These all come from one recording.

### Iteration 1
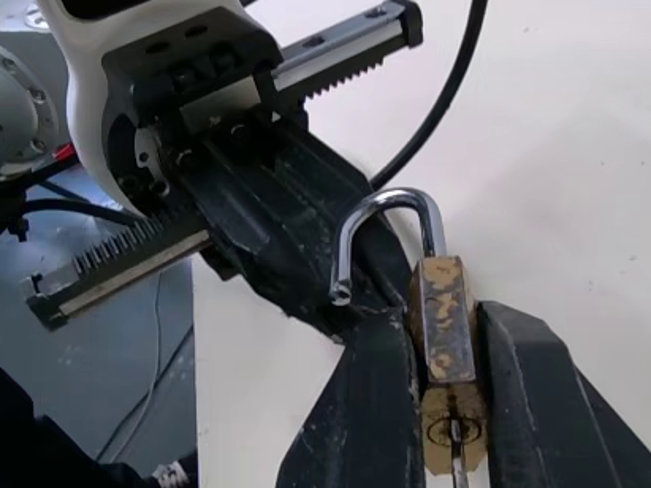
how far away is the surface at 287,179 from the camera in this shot about 14.3 centimeters

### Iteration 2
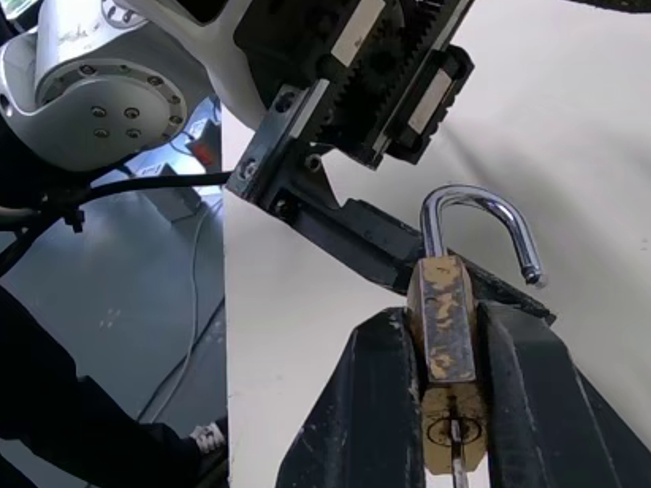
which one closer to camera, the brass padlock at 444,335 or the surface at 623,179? the brass padlock at 444,335
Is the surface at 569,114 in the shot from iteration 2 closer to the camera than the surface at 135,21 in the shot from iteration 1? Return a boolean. false
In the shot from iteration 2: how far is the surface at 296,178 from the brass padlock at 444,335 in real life about 8.2 centimeters
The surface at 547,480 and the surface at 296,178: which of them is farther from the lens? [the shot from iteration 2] the surface at 296,178
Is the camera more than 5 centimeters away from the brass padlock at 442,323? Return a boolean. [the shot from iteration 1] true
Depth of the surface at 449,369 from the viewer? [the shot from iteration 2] about 8.1 centimeters
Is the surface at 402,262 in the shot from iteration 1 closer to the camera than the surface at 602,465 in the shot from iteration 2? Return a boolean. false
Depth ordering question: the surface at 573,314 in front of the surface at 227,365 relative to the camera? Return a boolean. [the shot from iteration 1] true
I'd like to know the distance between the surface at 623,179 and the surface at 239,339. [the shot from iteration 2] about 16.4 centimeters
